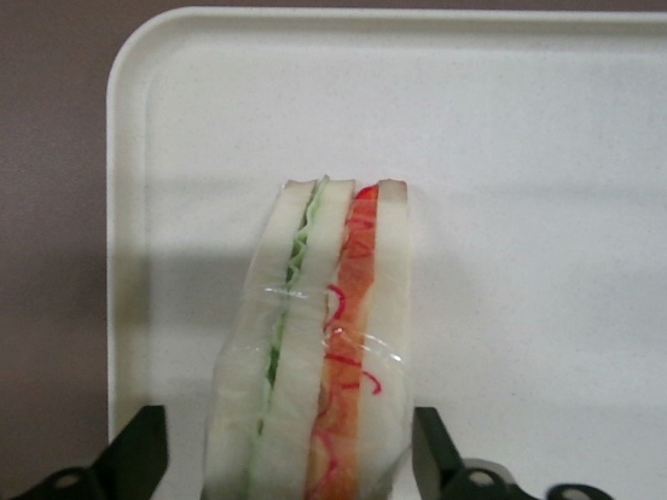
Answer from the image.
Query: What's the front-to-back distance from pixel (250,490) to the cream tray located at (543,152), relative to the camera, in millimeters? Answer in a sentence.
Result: The cream tray located at (543,152) is farther by 64 mm.
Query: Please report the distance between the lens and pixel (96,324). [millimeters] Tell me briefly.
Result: Roughly 198 mm.
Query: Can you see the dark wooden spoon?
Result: No.
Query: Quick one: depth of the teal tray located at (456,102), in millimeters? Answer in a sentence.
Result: I don't see a teal tray.
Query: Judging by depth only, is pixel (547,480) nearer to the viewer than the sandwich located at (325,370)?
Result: No.
